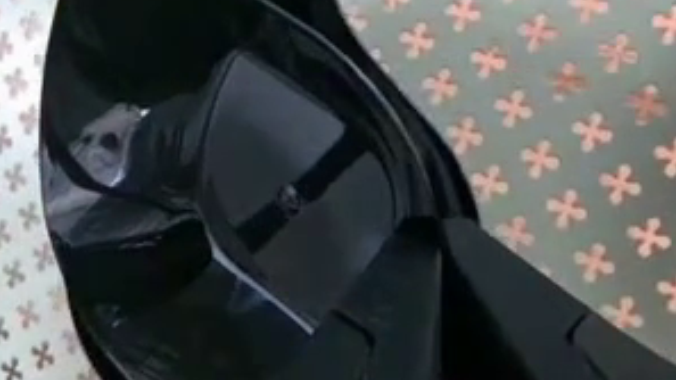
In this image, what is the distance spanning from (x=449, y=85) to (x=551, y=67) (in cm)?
2.1

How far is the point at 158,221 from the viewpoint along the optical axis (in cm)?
14.3

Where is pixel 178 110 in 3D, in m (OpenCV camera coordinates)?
(-0.030, -0.015, 0.139)

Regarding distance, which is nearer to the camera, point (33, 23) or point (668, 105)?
point (668, 105)

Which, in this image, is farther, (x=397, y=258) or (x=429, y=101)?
(x=429, y=101)

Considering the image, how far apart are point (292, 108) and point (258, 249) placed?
2.6 centimetres

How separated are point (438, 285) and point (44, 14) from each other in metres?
0.151

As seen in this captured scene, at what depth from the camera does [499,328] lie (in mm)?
72

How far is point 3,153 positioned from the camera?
0.654ft

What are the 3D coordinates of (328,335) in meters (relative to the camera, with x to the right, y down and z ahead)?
(-0.001, 0.013, 0.070)

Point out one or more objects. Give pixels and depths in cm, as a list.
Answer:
- glossy black mini plate (203, 174): 13.8 cm

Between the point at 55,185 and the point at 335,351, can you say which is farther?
the point at 55,185

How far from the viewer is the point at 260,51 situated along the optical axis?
0.433 feet

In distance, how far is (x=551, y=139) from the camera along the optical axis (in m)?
0.144

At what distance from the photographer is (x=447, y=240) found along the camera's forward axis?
0.096m

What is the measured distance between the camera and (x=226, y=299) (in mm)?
138

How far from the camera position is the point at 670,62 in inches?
5.29

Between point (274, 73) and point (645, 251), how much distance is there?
3.03 inches
